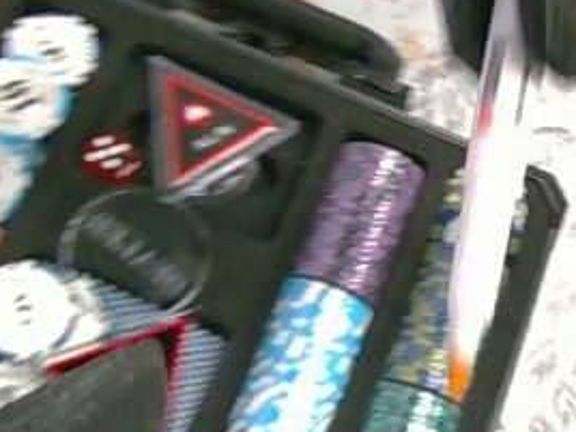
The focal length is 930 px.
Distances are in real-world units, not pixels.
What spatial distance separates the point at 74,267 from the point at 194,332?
55 mm

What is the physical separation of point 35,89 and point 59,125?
0.062 ft

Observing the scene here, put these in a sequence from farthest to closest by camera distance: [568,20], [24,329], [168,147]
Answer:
[168,147]
[24,329]
[568,20]

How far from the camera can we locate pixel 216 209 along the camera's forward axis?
0.422 metres

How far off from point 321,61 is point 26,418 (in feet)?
1.278

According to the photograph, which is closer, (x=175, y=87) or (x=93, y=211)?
(x=93, y=211)

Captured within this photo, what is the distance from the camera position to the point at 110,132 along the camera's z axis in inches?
16.78

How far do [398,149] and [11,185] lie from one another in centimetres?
16.7

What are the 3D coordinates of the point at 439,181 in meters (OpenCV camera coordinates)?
(0.071, -0.016, 0.423)

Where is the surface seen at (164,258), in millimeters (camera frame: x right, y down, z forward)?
(-50, 18, 396)

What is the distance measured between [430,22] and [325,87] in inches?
4.29

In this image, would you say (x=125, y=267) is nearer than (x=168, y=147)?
Yes

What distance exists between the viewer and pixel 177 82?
0.433m

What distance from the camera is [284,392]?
0.371m

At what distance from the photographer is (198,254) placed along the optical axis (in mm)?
398

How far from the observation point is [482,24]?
0.508 feet

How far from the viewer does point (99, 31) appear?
1.445 feet

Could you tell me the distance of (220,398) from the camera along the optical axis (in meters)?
0.386

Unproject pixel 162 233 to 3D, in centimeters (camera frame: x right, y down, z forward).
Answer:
(-5.1, 0.8, 40.0)

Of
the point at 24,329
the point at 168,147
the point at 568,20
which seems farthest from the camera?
the point at 168,147

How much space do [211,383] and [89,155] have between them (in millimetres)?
111

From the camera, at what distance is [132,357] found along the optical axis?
14.3 cm

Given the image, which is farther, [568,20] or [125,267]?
[125,267]
